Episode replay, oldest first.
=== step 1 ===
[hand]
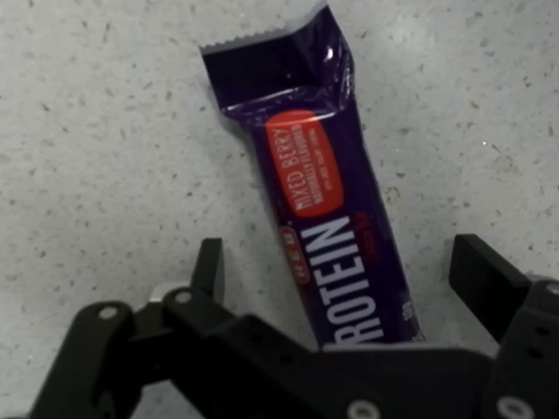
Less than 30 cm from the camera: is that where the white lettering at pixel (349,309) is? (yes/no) Yes
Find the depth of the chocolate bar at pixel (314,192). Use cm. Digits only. 14.1
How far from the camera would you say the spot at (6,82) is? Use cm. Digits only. 14.4
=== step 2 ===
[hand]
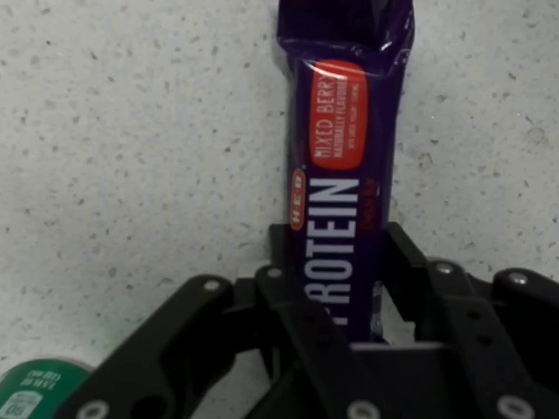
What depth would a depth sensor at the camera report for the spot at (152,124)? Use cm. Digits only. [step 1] 15.0
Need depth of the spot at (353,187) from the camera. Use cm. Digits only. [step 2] 14.6
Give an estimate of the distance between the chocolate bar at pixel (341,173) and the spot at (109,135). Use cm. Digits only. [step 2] 8.8
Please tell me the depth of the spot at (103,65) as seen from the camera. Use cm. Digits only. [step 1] 14.5
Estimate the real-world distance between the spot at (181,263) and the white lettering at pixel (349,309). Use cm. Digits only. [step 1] 6.5
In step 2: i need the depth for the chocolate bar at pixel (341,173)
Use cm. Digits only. 14.4
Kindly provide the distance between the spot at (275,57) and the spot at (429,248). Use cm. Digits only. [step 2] 9.7
